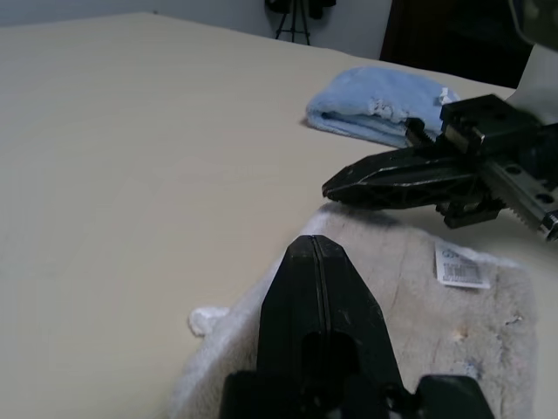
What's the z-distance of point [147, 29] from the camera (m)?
0.816 m.

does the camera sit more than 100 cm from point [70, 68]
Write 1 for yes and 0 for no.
0

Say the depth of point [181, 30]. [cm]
81.6 cm.

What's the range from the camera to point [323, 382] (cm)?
6.5 cm.

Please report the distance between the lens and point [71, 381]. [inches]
6.4 in.

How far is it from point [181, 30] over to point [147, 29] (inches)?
3.2 in.

